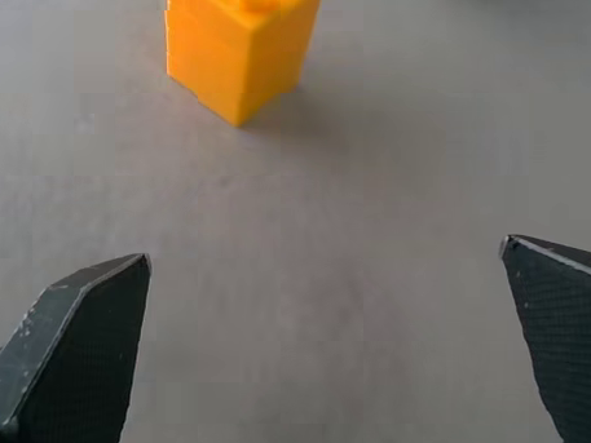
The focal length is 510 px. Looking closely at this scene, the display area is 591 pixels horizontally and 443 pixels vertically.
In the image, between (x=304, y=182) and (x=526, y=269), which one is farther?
(x=304, y=182)

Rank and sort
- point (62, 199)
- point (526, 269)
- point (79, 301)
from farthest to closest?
point (62, 199) > point (526, 269) > point (79, 301)

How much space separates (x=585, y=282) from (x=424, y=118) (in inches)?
3.89

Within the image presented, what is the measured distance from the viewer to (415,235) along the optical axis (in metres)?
0.142

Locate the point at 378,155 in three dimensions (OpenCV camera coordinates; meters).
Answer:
(0.025, -0.020, 0.155)

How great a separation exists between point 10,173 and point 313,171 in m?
0.080

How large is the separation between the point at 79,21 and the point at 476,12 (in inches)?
5.69

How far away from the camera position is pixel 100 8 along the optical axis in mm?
162

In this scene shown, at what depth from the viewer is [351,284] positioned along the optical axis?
0.131 meters

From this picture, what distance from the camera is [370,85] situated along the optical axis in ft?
0.554

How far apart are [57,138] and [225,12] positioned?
2.19 inches

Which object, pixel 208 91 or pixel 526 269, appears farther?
pixel 208 91

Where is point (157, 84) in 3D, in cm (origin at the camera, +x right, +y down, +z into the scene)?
(-4.1, -4.1, 15.2)

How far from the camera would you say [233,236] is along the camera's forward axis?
0.132 metres

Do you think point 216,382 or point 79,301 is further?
point 216,382

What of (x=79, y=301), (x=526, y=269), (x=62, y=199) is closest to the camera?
(x=79, y=301)

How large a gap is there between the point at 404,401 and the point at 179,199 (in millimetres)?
75

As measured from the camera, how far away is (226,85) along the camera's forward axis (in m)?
0.145

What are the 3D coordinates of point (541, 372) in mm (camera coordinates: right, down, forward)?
(42, 26, 88)

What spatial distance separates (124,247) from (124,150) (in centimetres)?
3.0

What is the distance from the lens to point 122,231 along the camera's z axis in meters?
0.126

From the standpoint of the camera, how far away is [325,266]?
132 mm

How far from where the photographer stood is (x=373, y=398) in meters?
0.116
